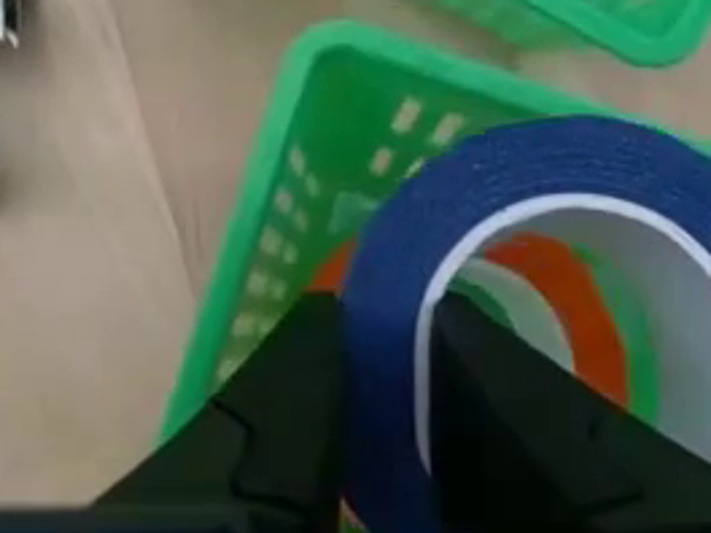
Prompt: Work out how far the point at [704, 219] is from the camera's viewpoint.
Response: about 11.3 cm

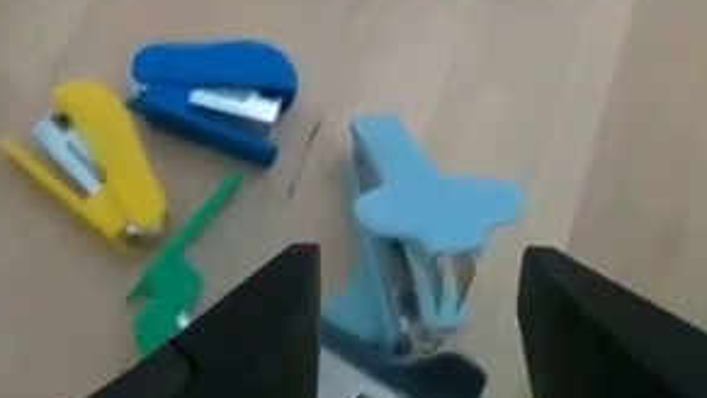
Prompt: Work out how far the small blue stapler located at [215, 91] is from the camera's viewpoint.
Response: about 18.6 cm

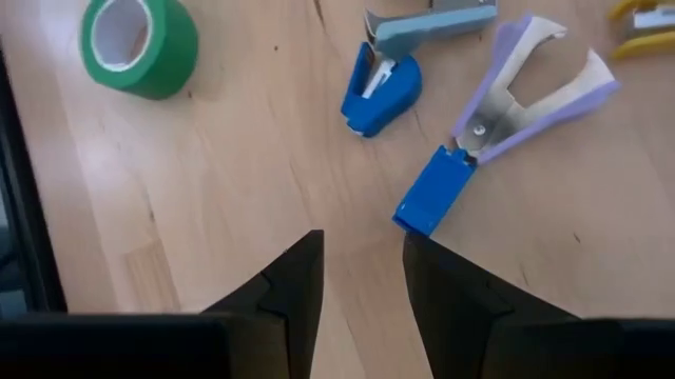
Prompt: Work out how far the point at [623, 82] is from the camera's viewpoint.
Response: about 13.3 cm

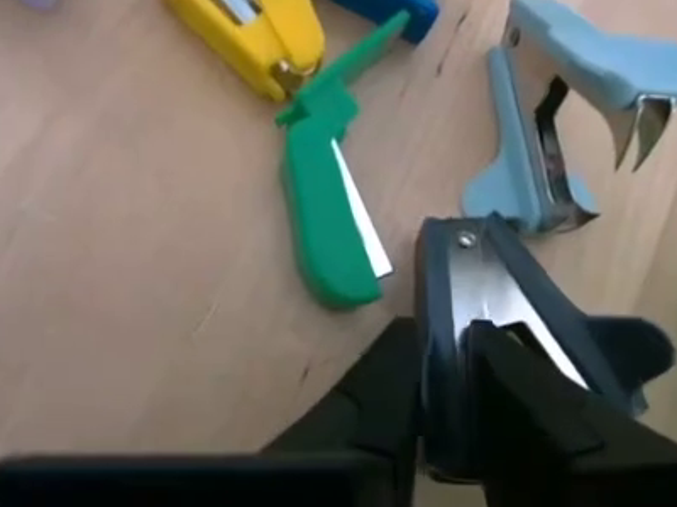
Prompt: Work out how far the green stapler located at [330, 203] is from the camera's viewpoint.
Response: about 11.1 cm

